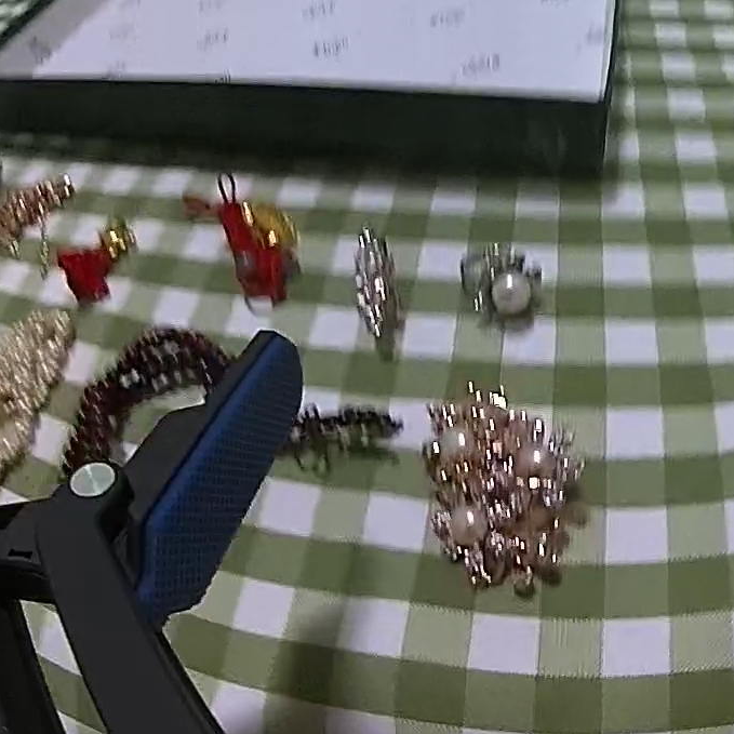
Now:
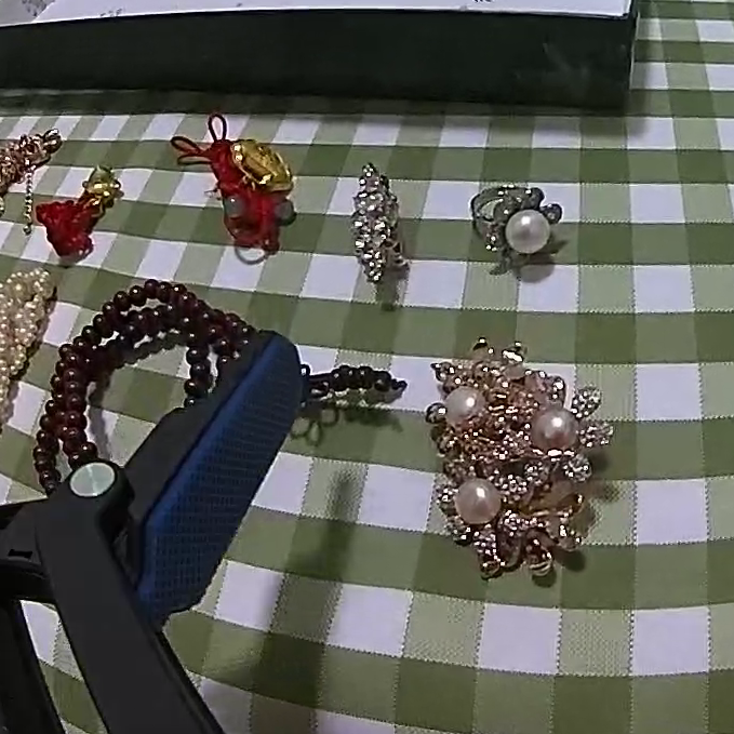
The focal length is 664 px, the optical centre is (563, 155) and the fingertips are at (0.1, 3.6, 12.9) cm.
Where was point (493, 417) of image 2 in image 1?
[481, 452]
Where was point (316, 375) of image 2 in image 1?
[323, 415]
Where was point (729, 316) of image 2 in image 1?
[689, 366]
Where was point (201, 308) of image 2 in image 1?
[217, 353]
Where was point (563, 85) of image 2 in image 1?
[543, 156]
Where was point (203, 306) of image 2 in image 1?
[219, 351]
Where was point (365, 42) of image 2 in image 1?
[361, 110]
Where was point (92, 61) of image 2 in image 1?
[100, 112]
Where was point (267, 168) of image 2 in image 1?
[273, 225]
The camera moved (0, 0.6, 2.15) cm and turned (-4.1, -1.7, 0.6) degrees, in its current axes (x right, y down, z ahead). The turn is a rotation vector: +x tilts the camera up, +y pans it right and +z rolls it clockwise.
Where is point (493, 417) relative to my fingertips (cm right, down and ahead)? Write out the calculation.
Match in image 1: (481, 452)
Lens distortion: too large to triangulate
Depth ≈ 12.6 cm
Right of the camera ≈ -1.4 cm
Down from the camera ≈ 5.3 cm
Offset = (right, down, depth) − fingertips = (-1.4, 5.3, 12.6) − (0.1, 3.6, 12.9) = (-1.5, 1.7, -0.3) cm
Between the fingers? maybe
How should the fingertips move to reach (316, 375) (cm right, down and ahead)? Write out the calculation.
Match in image 1: (323, 415)
Lens distortion: too large to triangulate
Depth ≈ 13.8 cm
Right of the camera ≈ -5.6 cm
Down from the camera ≈ 5.0 cm
Offset = (right, down, depth) − fingertips = (-5.6, 5.0, 13.8) − (0.1, 3.6, 12.9) = (-5.7, 1.4, 0.9) cm
Between the fingers? no
